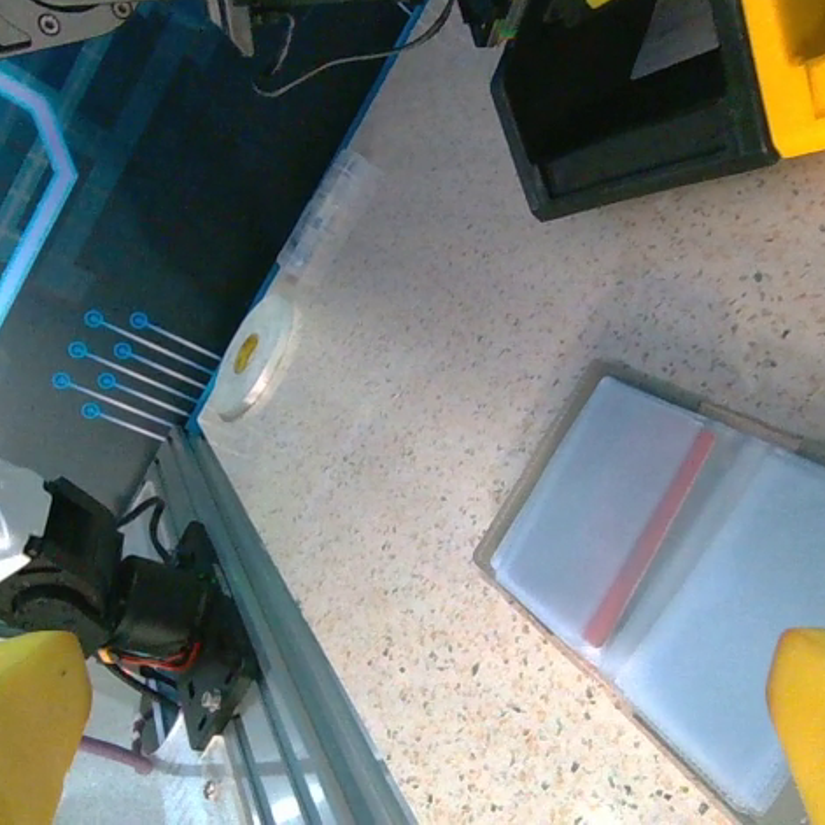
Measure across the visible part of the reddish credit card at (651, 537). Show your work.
Real size ~ 8.4 cm
Edge pixels: (590, 643), (712, 434)
Size in pixels = sqrt((712 - 590)**2 + (643 - 434)**2) = 242 px
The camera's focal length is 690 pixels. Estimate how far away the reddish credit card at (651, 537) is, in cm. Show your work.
Distance = focal length * real size / size in pixels = 690 * 8.4 / 242 = 24.0 cm
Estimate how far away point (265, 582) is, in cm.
46.2
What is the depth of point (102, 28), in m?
0.23
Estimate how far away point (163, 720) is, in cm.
49.1
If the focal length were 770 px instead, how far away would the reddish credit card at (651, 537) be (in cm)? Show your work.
Distance = focal length * real size / size in pixels = 770 * 8.4 / 242 = 26.7 cm
